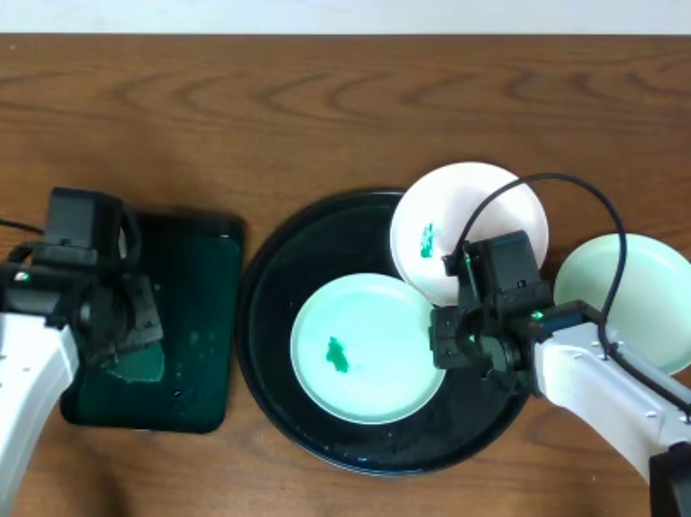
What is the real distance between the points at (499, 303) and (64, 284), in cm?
38.1
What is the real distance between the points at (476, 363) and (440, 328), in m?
0.054
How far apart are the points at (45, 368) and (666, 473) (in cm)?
38.3
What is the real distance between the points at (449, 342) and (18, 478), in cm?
48.2
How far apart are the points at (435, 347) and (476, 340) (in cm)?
5.8
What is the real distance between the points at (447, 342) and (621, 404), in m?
0.299
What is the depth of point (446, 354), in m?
0.823
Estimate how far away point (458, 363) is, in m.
0.825
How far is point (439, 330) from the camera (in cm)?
82.2
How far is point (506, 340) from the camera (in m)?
0.661
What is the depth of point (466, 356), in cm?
82.2
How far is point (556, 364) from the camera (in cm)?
61.0
